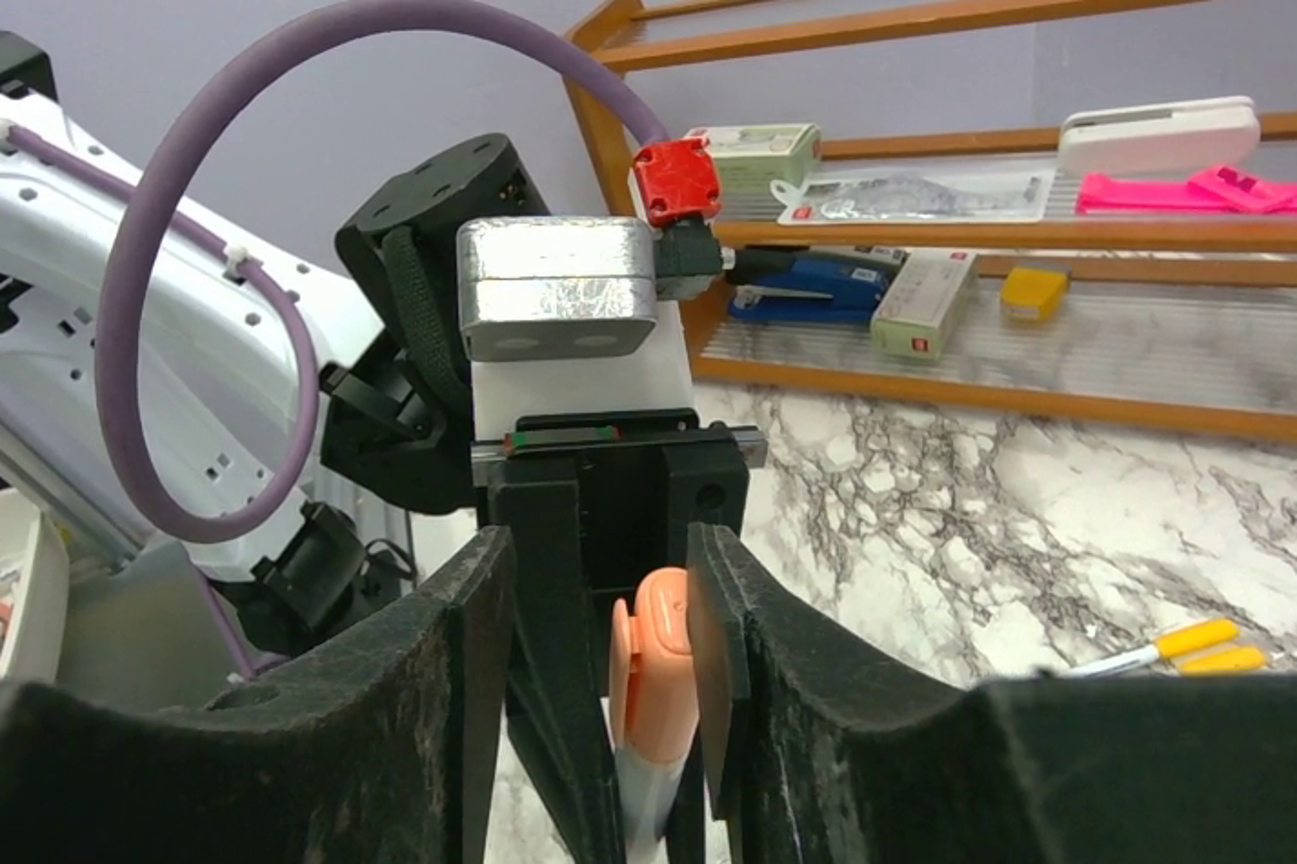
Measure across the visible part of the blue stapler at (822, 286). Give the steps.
True size ≈ 14.2 cm
Endpoints: (728, 283), (886, 289)
Size in the image = √((886 − 728)² + (289 − 283)²) = 158 px
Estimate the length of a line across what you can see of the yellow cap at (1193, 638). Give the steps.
True size ≈ 4.3 cm
Endpoints: (1157, 649), (1235, 626)
Size in the image = √((1235 − 1157)² + (649 − 626)²) = 81 px
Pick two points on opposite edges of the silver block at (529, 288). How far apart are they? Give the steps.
True size ≈ 4.0 cm
Endpoints: (461, 291), (653, 284)
Size in the image = √((653 − 461)² + (291 − 284)²) = 192 px
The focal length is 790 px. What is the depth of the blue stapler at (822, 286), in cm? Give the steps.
Depth = focal length × true size ÷ size in the image = 790 × 14.2 ÷ 158 = 71.0 cm
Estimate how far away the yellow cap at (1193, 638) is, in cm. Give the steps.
Depth = focal length × true size ÷ size in the image = 790 × 4.3 ÷ 81 = 41.9 cm
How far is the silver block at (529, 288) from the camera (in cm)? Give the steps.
Depth = focal length × true size ÷ size in the image = 790 × 4.0 ÷ 192 = 16.5 cm
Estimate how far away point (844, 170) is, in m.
0.611
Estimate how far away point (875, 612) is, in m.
0.501
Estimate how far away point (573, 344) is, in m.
0.185
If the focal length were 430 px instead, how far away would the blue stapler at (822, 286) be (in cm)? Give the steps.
Depth = focal length × true size ÷ size in the image = 430 × 14.2 ÷ 158 = 38.6 cm
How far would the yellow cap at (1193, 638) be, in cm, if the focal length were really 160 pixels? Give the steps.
Depth = focal length × true size ÷ size in the image = 160 × 4.3 ÷ 81 = 8.5 cm
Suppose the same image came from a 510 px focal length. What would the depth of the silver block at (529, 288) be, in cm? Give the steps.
Depth = focal length × true size ÷ size in the image = 510 × 4.0 ÷ 192 = 10.6 cm
